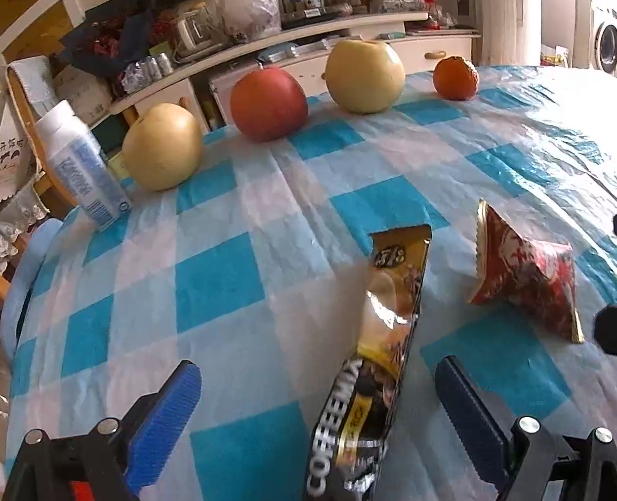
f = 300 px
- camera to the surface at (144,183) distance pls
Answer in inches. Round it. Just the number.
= 10
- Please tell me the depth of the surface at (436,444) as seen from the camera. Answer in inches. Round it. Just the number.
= 4
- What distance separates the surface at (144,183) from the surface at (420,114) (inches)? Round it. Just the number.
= 11
